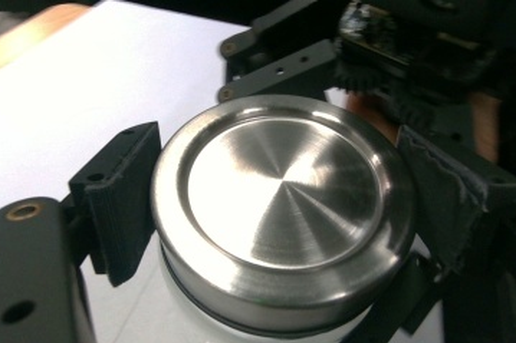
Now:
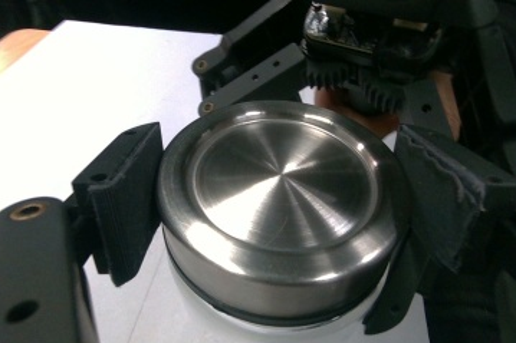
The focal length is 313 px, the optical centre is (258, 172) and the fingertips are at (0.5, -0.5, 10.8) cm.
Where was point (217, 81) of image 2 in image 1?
[243, 67]
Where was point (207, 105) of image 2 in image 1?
[226, 92]
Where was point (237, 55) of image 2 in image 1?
[267, 43]
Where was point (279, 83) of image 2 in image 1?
[303, 81]
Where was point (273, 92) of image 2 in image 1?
[296, 90]
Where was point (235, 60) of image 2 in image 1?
[264, 48]
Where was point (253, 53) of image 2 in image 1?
[285, 44]
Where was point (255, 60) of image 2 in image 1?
[284, 52]
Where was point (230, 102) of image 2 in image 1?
[249, 93]
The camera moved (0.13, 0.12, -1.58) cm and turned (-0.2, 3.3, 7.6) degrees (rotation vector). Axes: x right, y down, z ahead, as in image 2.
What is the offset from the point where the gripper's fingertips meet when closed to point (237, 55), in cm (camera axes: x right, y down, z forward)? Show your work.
Same point in image 1: (267, 43)
Lens distortion: small
Corrected for the turn = (267, 43) rotated by (0.2, -3.3, -7.6) degrees = (232, 43)
Disparity in y = 43 − 55 = -12 px
Pixels from centre = 43 − 172 = -129 px
Depth = (focal length × move down − pixels from centre × move ahead) / disparity = (313 × 0.12 − (-129) × (-1.58)) / (-12) = (37.56 − 203.82) / (-12) = -166.26 / (-12) = 13.9 cm
Right of the camera = (x − centre x) × depth / focal length = (237 − 258) × 13.9 / 313 = -0.9 cm
Down from the camera = (y − centre y) × depth / focal length = (55 − 172) × 13.9 / 313 = -5.2 cm
Offset = (right, down, depth) − fingertips = (-0.9, -5.2, 13.9) − (0.5, -0.5, 10.8) = (-1.4, -4.7, 3.1) cm
Between the fingers? no
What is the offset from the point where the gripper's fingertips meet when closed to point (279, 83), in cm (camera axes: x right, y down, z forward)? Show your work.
Same point in image 1: (303, 81)
Lens distortion: small
Corrected for the turn = (303, 81) rotated by (0.2, -3.3, -7.6) degrees = (272, 76)
Disparity in x = 272 − 279 = -7 px, too small to triangulate
Depth ≈ 13.0 cm
Right of the camera = (x − centre x) × depth / focal length = (279 − 258) × 13.0 / 313 = 0.9 cm
Down from the camera = (y − centre y) × depth / focal length = (83 − 172) × 13.0 / 313 = -3.7 cm
Offset = (right, down, depth) − fingertips = (0.9, -3.7, 13.0) − (0.5, -0.5, 10.8) = (0.4, -3.2, 2.2) cm
Between the fingers? no
